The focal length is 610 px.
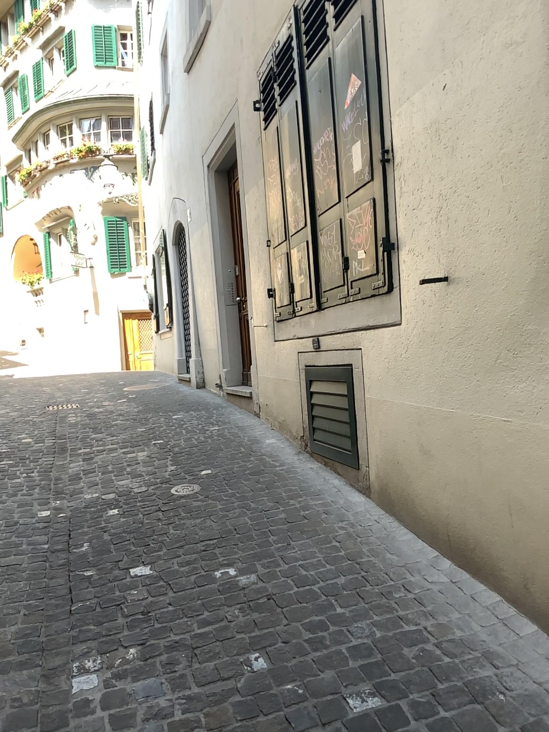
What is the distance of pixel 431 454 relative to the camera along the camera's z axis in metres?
2.80

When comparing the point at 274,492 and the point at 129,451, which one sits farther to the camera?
the point at 129,451

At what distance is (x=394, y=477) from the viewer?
10.5 ft

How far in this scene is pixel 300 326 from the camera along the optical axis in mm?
4457

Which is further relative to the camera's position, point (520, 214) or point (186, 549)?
point (186, 549)

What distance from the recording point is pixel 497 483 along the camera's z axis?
235 cm

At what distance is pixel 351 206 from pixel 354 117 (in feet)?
1.53

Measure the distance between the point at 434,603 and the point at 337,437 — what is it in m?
1.65

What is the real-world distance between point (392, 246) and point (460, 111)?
0.79 m

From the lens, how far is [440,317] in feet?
8.63

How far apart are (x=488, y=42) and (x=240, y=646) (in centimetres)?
233

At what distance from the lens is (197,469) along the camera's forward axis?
4.36 m

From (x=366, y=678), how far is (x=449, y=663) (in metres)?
0.29

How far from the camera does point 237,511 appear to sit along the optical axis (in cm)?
349

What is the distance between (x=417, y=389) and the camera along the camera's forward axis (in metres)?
2.88

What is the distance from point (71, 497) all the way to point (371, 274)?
2.34 meters

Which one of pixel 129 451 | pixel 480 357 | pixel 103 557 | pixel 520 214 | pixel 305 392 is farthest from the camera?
pixel 129 451

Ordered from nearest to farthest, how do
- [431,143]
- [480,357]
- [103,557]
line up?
[480,357] → [431,143] → [103,557]

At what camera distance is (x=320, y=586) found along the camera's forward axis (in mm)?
2588

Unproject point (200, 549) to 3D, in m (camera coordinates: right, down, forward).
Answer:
(-0.37, 0.92, 3.03)

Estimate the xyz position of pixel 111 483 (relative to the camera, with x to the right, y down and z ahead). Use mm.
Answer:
(-1113, 810, 4141)

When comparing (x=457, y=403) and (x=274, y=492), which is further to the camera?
(x=274, y=492)

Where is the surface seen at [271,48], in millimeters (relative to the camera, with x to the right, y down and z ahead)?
(-31, -2436, 4719)
